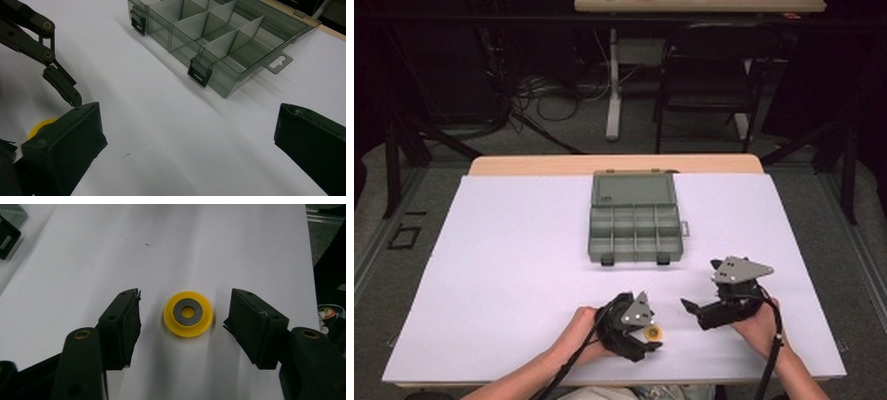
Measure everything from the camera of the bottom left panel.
Query: Depth reading at the surface at [149, 297]? No need to be exact.
Result: about 122 mm
Query: Which has the lower depth value, the surface at [93, 317] or the surface at [158, 237]?
Result: the surface at [93, 317]
Query: Range to the small round yellow plastic disc at [188, 313]? No need to be exact.
Result: about 109 mm
